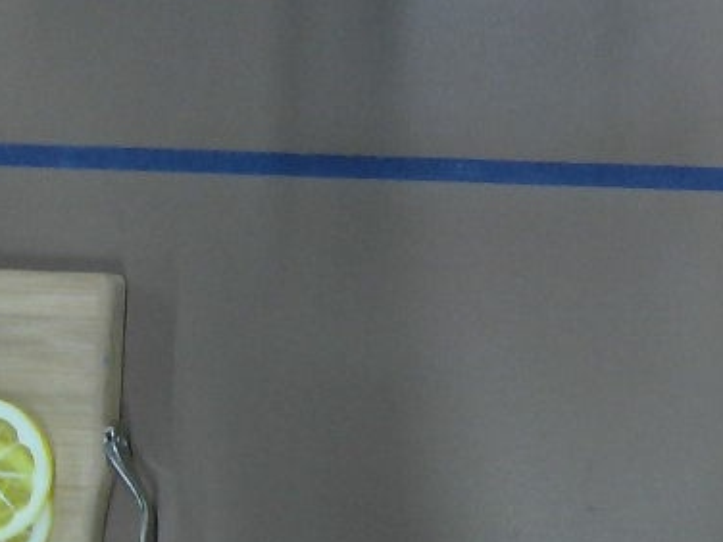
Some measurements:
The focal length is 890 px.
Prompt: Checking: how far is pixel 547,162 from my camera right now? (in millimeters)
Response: 364 mm

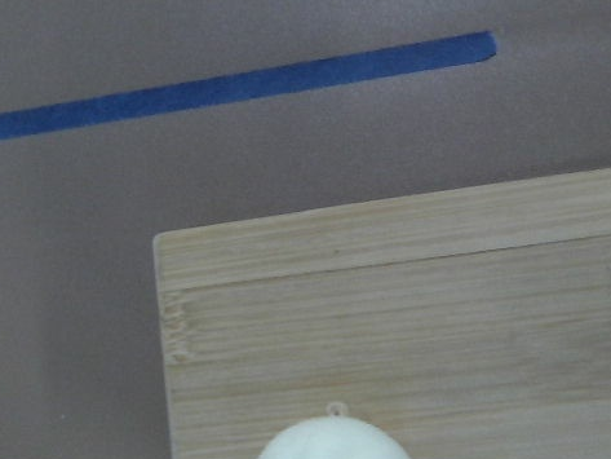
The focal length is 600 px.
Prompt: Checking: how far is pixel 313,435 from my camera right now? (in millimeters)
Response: 152 mm

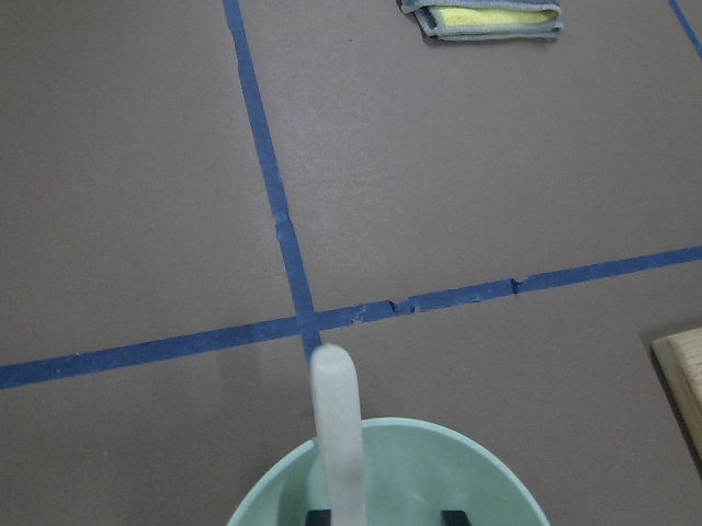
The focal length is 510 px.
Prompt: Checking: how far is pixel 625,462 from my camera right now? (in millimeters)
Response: 277 mm

